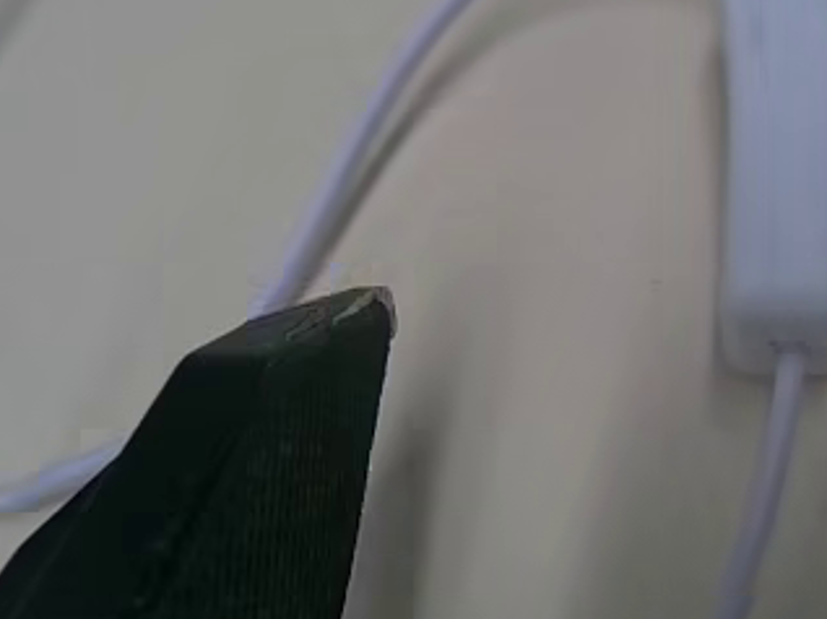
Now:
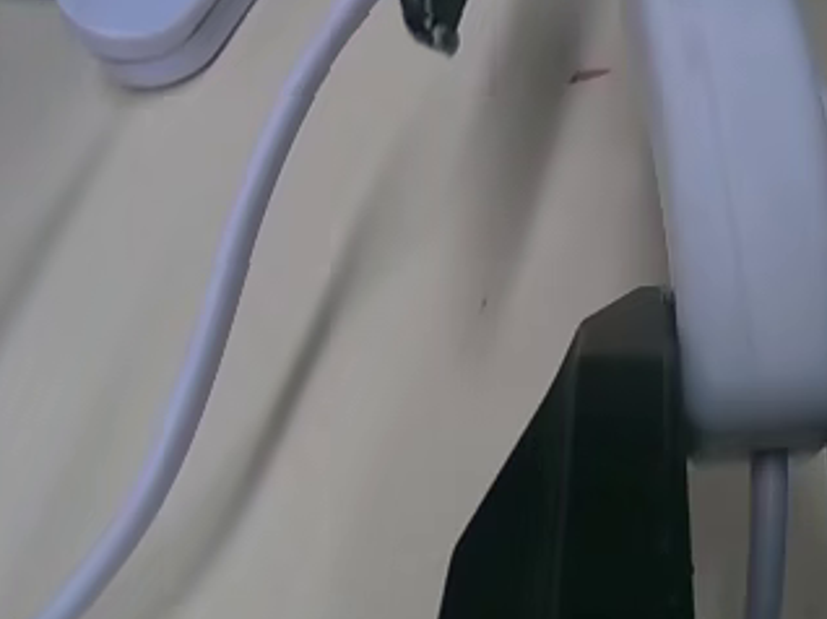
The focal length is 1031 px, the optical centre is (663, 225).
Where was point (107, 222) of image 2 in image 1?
out of view
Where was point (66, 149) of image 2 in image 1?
out of view
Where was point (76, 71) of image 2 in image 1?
out of view
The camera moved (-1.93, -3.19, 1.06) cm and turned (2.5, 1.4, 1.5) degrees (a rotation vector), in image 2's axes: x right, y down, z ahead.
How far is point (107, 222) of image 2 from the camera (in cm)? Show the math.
Same point in image 1: out of view, so can't triangulate
Estimated depth: about 17.7 cm
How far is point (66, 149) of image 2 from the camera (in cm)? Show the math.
Same point in image 1: out of view, so can't triangulate
Estimated depth: about 18.8 cm
